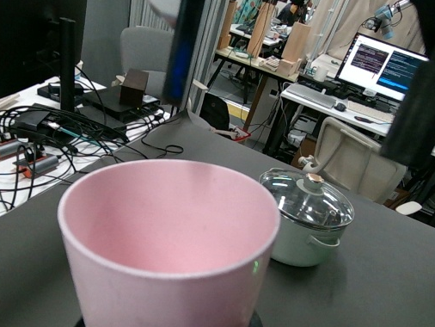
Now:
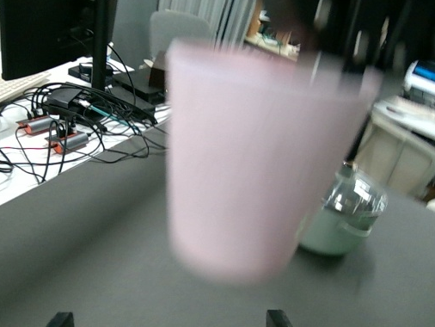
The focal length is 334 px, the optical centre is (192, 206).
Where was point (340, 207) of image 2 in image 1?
[310, 219]
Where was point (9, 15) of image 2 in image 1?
out of view
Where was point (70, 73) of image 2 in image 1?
[39, 93]
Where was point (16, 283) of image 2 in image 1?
out of view
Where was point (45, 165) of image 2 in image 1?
[14, 191]
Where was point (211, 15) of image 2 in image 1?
hidden
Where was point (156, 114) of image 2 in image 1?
[128, 133]
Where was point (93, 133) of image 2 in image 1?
[63, 155]
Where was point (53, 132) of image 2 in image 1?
[21, 156]
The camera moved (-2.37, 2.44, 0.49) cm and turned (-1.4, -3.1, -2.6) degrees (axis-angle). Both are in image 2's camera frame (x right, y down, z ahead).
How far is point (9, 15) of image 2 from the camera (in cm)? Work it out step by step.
In image 1: out of view, so can't triangulate
Depth: about 69.4 cm
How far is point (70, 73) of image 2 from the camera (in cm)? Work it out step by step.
In image 1: (39, 93)
Lens distortion: small
Corrected for the turn = (39, 93) rotated by (1.4, 3.1, 2.6) degrees = (64, 80)
Disparity in y = 80 - 73 = 7 px, too small to triangulate
Depth: about 124.3 cm
